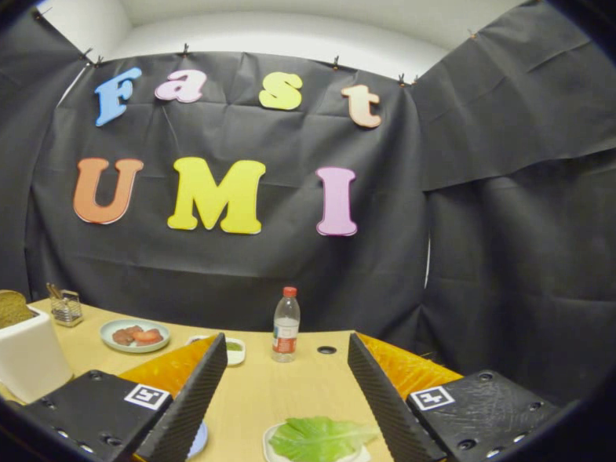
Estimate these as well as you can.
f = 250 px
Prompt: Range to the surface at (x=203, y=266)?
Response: Maybe 86.4 centimeters.

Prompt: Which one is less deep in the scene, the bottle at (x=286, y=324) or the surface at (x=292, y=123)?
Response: The bottle at (x=286, y=324) is closest.

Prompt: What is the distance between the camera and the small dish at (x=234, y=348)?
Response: The small dish at (x=234, y=348) sits about 57.8 centimeters away.

